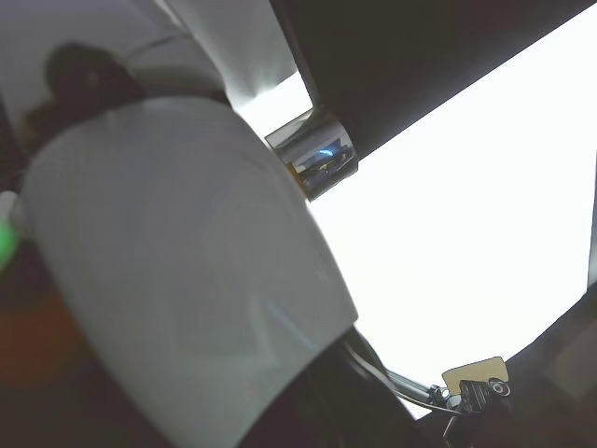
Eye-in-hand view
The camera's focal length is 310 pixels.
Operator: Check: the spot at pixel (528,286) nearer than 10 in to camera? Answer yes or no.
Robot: No
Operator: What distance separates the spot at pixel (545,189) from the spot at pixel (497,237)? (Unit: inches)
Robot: Roughly 3.8 in
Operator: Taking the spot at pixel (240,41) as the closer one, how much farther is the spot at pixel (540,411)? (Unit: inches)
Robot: Roughly 49.4 in
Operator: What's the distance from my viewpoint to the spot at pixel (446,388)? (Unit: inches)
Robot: Roughly 13.6 in
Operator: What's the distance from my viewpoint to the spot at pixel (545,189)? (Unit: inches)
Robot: Roughly 17.2 in
